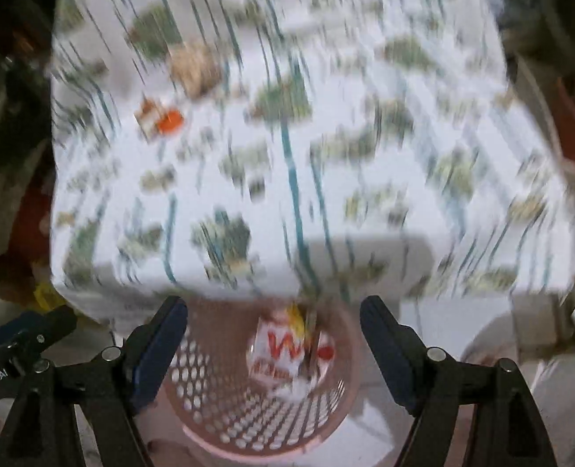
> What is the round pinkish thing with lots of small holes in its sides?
A plastic basket
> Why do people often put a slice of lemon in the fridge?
Its fresh scent can help mask unpleasant smells.
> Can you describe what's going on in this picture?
A gripper with two black fingers is near a surface covered in white patterned fabric with a few small items on it, and a pinkish basket holding assorted things sits below.
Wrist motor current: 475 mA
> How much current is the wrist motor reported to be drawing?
475 mA
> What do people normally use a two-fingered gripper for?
It is used to grasp, hold and move objects.
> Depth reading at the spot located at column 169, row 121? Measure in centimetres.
26.2cm
